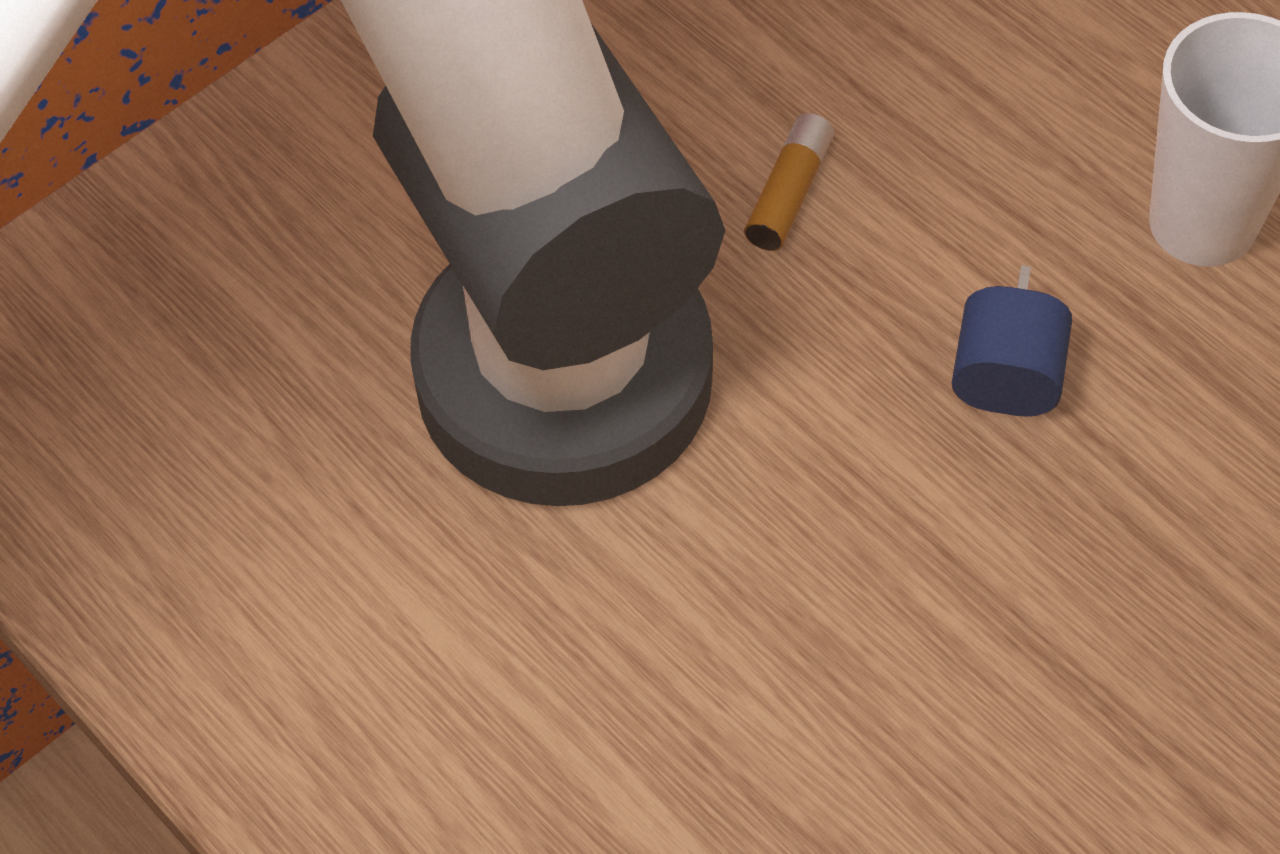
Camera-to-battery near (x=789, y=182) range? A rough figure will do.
~1053 mm
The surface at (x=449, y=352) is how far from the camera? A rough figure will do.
~991 mm
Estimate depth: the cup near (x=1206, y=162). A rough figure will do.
~978 mm
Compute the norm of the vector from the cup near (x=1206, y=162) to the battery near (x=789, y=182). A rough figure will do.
~180 mm
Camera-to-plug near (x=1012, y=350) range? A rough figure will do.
~980 mm
